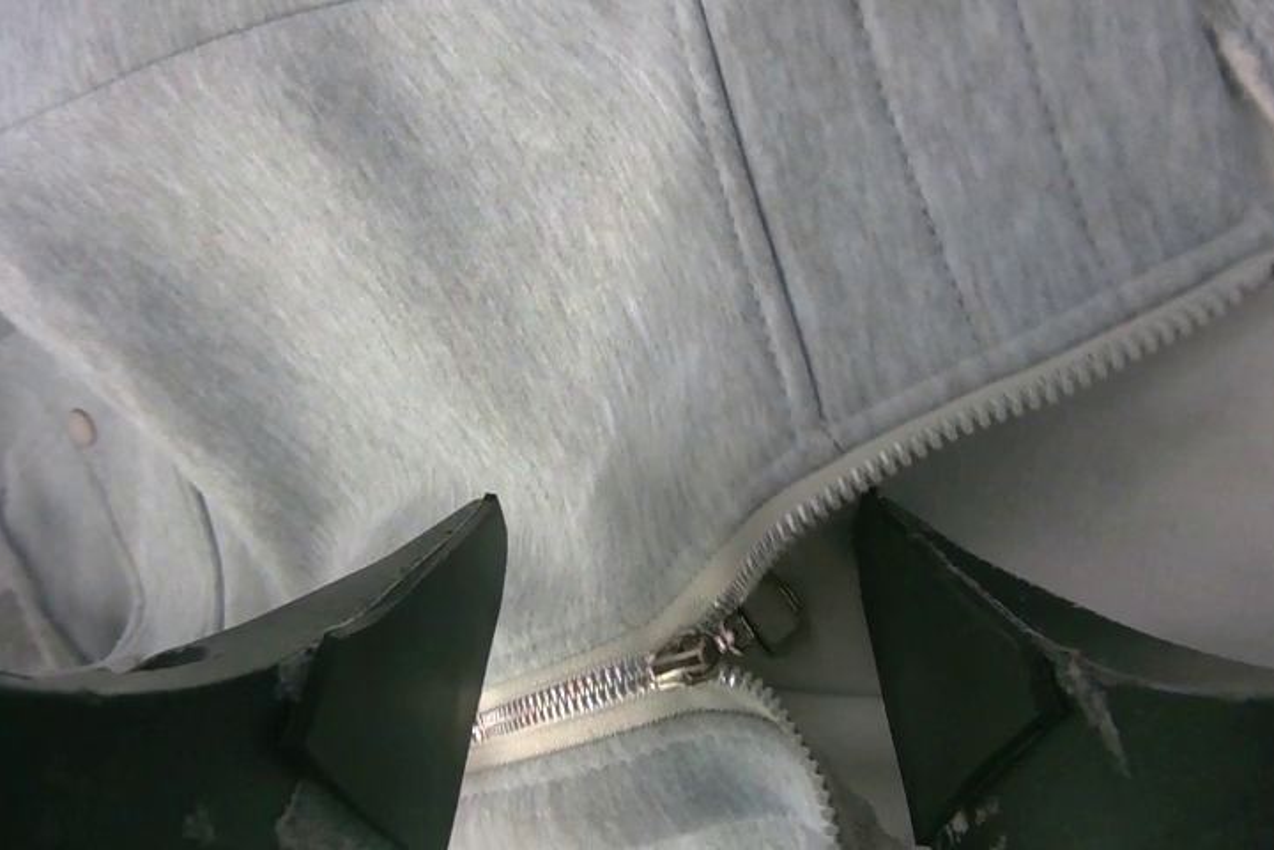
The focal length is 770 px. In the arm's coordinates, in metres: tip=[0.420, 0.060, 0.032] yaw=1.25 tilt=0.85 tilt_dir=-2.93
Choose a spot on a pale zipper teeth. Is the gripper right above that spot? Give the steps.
Pale zipper teeth: pixel (621, 680)
Going straight down, the gripper lands at: (679, 513)
Error right in the picture ≈ -0.008 m
Error up in the picture ≈ -0.033 m
Picture right, in the arm's axes = (cos(yaw), sin(yaw)) = (cos(1.25), sin(1.25)) = (0.315, 0.949)
Picture up, in the arm's axes = (-sin(yaw), cos(yaw)) = (-0.949, 0.315)
Move = error right · picture right + error up · picture up = -0.008 · (0.315, 0.949) + (-0.033) · (-0.949, 0.315) = (0.029, -0.018) m
Goal = tip + move = (0.420, 0.060) + (0.029, -0.018) = (0.449, 0.042) m
Distance to move = √(0.029² + (-0.018)²) = 0.034 m
Lined up (within 0.02 m)? 0.034 ≥ 0.02, so no
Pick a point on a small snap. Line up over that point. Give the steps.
Small snap: pixel (80, 424)
Going straight down, the gripper lands at: (679, 513)
Error right in the picture ≈ -0.299 m
Error up in the picture ≈ -0.012 m (measured parallel to the ground, though from here the point appears above the landing spot)
Picture right, in the arm's axes = (cos(yaw), sin(yaw)) = (cos(1.25), sin(1.25)) = (0.315, 0.949)
Picture up, in the arm's axes = (-sin(yaw), cos(yaw)) = (-0.949, 0.315)
Move = error right · picture right + error up · picture up = -0.299 · (0.315, 0.949) + (-0.012) · (-0.949, 0.315) = (-0.083, -0.288) m
Goal = tip + move = (0.420, 0.060) + (-0.083, -0.288) = (0.337, -0.228) m
Distance to move = √((-0.083)² + (-0.288)²) = 0.300 m
Lined up before moving (within 0.02 m)? 0.300 ≥ 0.02, so no
